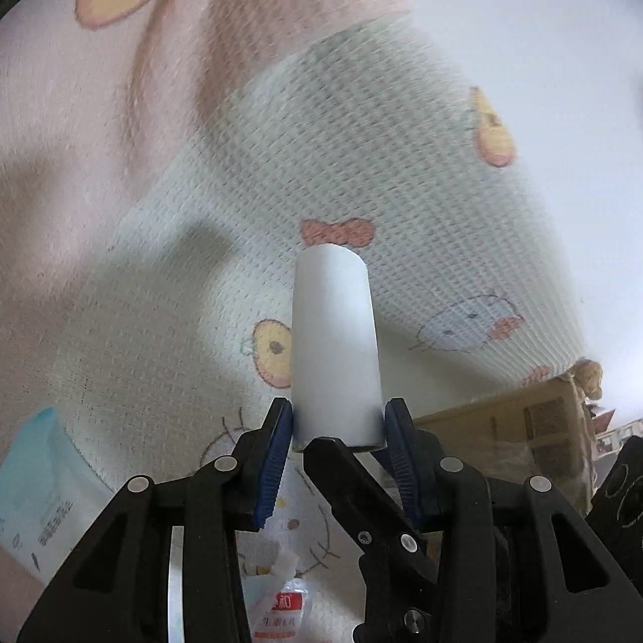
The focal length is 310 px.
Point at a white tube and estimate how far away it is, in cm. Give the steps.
Pixel: (335, 346)
Endpoints: (292, 349), (377, 347)
Apparent size = √((377 − 292)² + (349 − 347)²) = 85 px
Real size ≈ 3.6 cm
Distance = focal length × real size / apparent size = 310 × 3.6 / 85 = 13.1 cm
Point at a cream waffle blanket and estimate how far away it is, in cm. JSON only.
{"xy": [161, 317], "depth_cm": 18.8}
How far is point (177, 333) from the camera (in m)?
0.20
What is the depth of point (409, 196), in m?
0.20
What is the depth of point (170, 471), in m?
0.16
